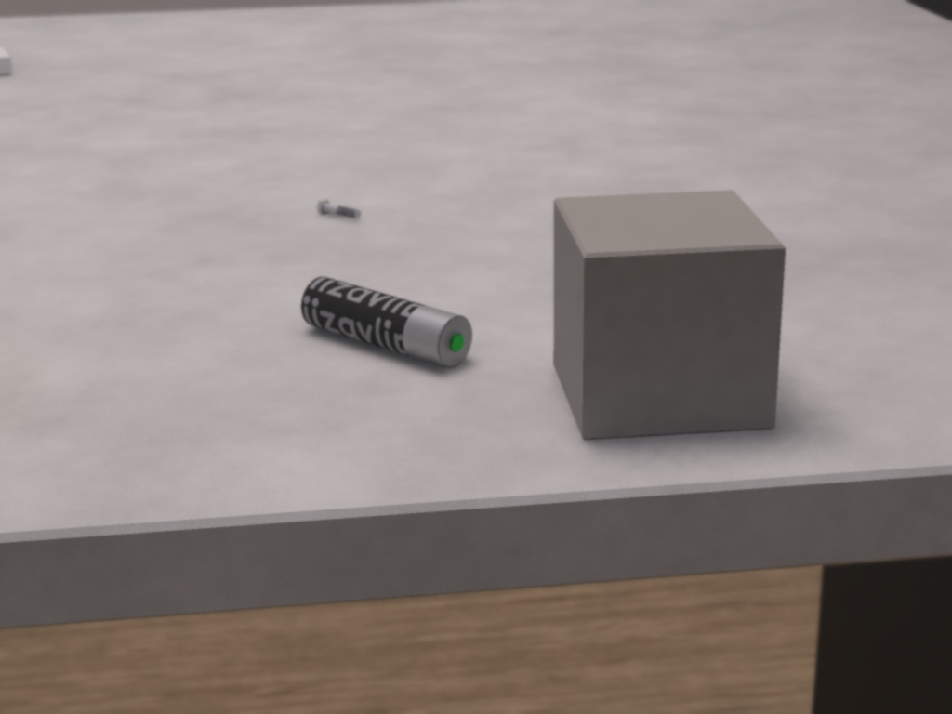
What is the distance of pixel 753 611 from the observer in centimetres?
220.6

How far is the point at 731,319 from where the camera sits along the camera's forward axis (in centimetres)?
47.5

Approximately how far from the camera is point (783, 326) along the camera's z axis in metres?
0.571

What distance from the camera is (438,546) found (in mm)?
452

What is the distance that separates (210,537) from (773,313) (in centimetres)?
17.5

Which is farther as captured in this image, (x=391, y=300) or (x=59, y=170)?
(x=59, y=170)

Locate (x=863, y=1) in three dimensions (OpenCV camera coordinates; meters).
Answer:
(0.285, -0.262, 1.188)

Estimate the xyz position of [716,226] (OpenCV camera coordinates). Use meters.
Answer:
(0.072, -0.039, 0.485)

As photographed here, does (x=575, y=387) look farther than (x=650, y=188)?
No

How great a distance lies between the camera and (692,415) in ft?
1.591

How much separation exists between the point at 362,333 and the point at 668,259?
13.1 cm

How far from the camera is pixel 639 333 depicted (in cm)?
47.3

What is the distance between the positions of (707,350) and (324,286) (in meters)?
0.152

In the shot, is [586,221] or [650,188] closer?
[586,221]

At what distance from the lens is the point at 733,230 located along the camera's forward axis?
481 mm

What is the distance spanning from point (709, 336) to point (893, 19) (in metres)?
0.718

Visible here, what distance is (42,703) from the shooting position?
202.7 cm

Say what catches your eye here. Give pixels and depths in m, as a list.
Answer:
- battery (388, 322): 0.544 m
